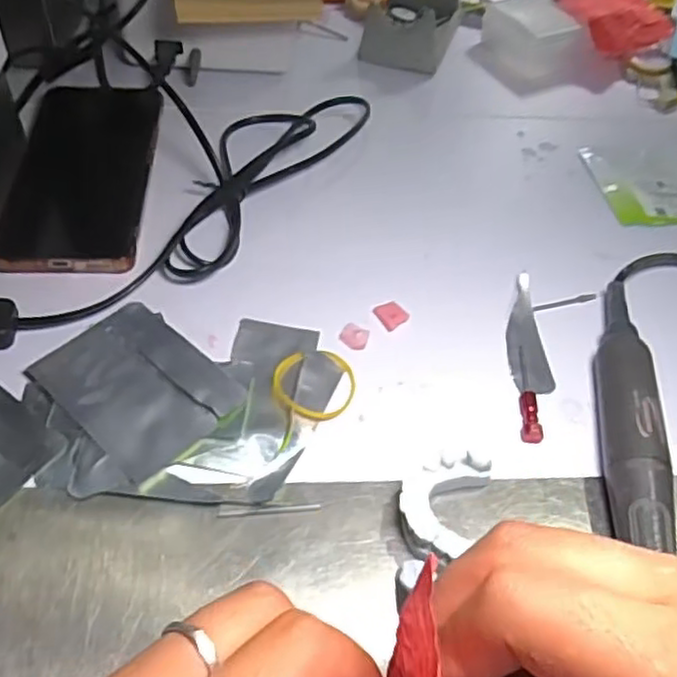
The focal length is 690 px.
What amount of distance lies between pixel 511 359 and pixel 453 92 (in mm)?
261

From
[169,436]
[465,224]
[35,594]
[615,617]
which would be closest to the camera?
[615,617]

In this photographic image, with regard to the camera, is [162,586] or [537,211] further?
[537,211]

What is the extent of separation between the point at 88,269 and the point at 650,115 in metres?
0.42

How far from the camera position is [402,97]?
0.52 m

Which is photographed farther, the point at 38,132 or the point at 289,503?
the point at 38,132

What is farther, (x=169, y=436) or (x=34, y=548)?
(x=169, y=436)

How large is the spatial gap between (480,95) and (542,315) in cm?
22.7

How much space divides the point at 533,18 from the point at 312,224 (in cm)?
28.0

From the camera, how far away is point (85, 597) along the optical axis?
273mm

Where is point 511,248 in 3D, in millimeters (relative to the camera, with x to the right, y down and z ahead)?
(104, -54, 414)

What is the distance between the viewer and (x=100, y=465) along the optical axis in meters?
0.31

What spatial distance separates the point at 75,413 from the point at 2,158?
192mm

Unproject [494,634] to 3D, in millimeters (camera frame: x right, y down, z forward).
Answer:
(37, 69, 162)

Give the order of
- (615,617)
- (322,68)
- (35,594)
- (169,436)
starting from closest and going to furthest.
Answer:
(615,617)
(35,594)
(169,436)
(322,68)

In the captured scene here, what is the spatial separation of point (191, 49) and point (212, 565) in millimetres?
382

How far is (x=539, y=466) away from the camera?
322 millimetres

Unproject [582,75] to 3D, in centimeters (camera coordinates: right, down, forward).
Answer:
(19.5, -21.0, 54.8)

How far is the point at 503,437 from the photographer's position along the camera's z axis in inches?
13.04

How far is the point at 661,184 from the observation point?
46.4cm

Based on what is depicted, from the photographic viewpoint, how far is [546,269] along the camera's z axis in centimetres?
40.2

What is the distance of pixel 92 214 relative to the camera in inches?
20.47

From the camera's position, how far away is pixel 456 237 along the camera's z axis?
1.388 feet
